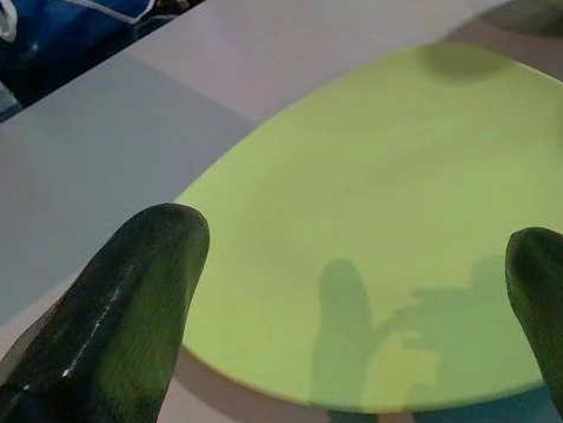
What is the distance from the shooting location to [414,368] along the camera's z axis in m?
0.157

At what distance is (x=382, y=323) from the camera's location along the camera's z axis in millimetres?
177

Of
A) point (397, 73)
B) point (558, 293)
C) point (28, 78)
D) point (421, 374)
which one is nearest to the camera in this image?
point (558, 293)

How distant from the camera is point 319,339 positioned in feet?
0.592

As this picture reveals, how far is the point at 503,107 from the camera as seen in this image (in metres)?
0.236

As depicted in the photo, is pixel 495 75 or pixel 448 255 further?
pixel 495 75

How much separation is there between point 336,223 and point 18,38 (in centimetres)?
60.6

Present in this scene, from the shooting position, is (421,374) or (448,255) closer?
(421,374)

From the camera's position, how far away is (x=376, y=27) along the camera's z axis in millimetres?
376

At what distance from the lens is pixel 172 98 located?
432 mm

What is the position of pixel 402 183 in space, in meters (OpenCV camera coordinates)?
(0.059, -0.014, 0.231)

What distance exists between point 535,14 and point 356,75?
127 mm

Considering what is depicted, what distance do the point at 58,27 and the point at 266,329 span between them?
64.0cm

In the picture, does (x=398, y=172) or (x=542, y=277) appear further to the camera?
(x=398, y=172)

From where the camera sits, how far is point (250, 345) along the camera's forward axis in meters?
0.185

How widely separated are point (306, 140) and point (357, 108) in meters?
0.037

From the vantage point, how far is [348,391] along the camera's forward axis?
0.158 meters

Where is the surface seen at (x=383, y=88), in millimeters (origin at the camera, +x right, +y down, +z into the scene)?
(63, -76, 291)

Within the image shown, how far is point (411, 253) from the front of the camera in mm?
197

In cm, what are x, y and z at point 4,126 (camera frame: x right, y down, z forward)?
(-31.7, -9.7, 56.4)

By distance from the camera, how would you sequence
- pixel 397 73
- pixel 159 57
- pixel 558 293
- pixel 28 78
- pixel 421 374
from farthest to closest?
pixel 28 78 → pixel 159 57 → pixel 397 73 → pixel 421 374 → pixel 558 293

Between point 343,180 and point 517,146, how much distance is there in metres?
0.087

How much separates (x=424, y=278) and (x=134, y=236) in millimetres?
133
